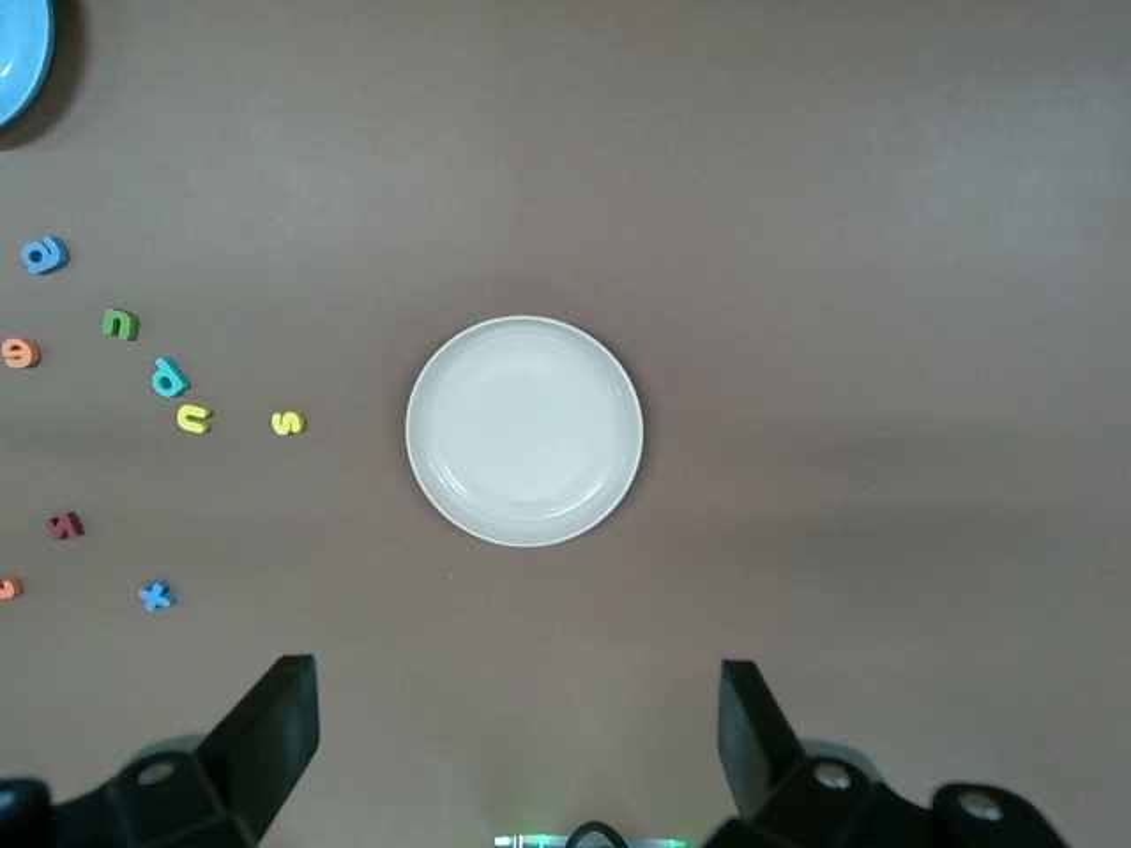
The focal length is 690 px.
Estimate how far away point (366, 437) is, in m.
0.605
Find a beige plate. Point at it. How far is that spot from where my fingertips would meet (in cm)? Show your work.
Where the fingertips would meet: pixel (524, 675), depth ~ 16.4 cm
Beige plate: pixel (525, 430), depth ~ 59.3 cm
Forward = object depth - fingertip depth = 59.3 - 16.4 = 42.9 cm
Right of the fingertips ~ -2.7 cm
Down from the fingertips ~ -5.7 cm
Distance = sqrt(forward**2 + right**2 + down**2) = sqrt(42.9**2 + (-2.7)**2 + (-5.7)**2) = 43.4 cm
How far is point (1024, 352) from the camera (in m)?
0.574
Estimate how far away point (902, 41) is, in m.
0.525
